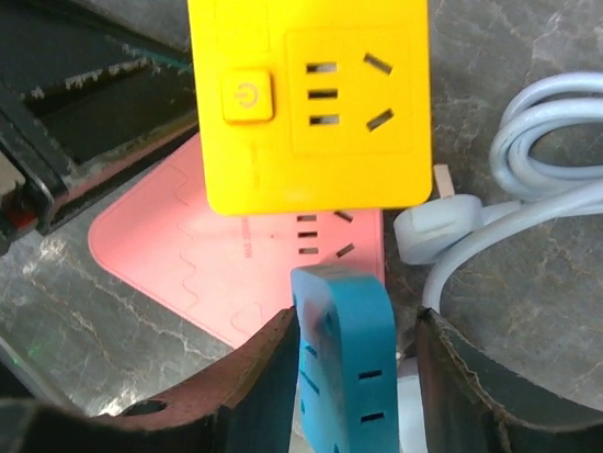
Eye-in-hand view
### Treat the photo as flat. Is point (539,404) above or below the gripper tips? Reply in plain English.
Point (539,404) appears below the gripper tips in the photo.

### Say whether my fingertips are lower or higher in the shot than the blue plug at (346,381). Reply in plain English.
The fingertips are higher in the shot.

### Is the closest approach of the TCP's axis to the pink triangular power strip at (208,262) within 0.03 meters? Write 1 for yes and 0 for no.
0

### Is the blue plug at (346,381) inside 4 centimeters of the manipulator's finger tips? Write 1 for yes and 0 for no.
1

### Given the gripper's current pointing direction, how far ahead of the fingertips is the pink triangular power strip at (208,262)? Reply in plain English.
Along the gripper's pointing direction, the pink triangular power strip at (208,262) lies ahead of the fingertips by 1.4 inches.

